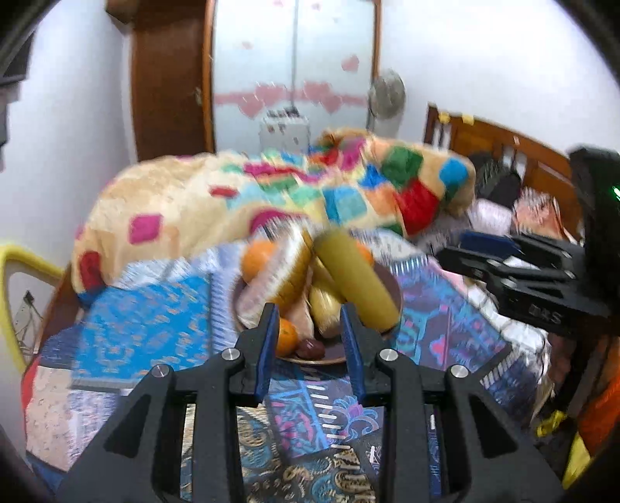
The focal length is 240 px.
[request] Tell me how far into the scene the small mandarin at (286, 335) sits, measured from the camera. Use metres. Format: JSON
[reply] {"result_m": 0.188}
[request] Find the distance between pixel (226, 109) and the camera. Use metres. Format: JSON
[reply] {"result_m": 1.635}
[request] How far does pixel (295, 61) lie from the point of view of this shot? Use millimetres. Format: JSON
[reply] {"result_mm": 1552}
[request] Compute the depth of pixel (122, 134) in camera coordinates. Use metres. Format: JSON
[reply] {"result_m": 1.699}
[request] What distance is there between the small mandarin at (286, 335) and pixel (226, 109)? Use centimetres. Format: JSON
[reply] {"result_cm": 201.8}
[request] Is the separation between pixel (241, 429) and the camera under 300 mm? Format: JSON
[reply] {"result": true}
